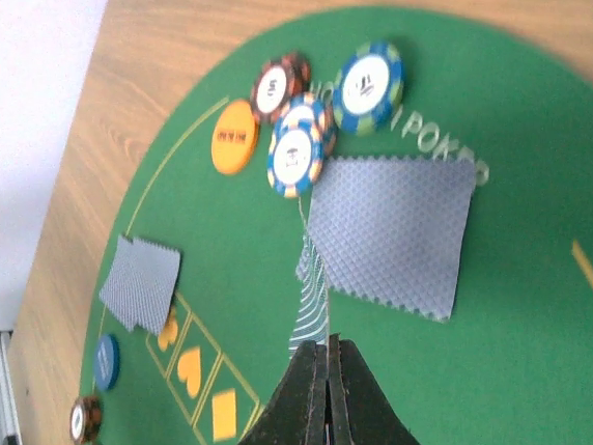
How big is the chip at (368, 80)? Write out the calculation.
Physical size ≈ 4.1 cm
Edge pixels: (368, 45), (368, 132)
Size in pixels = 132 - 45 = 87 px
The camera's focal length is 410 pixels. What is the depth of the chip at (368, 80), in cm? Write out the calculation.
Depth = focal length · physical size / size in pixels = 410 · 4.1 / 87 = 19.3 cm
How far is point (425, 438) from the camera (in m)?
0.154
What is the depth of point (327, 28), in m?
0.226
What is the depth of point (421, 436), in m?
0.155
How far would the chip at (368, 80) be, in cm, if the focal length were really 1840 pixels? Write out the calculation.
Depth = focal length · physical size / size in pixels = 1840 · 4.1 / 87 = 86.7 cm
